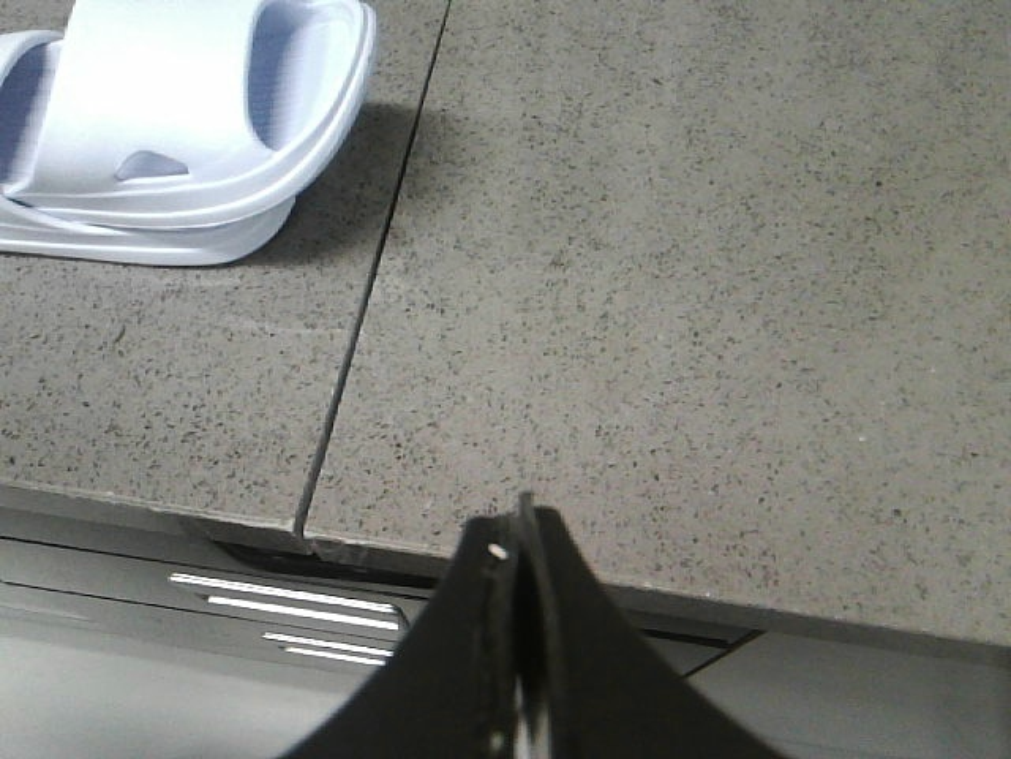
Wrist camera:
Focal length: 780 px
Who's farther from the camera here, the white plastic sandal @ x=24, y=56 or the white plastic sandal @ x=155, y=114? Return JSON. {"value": "white plastic sandal @ x=24, y=56"}
